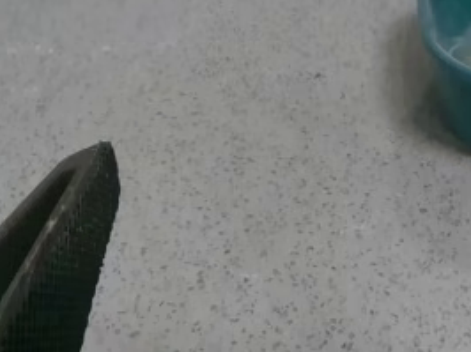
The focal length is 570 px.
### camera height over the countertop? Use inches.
10.5 in.

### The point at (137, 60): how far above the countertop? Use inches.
0.0 in.

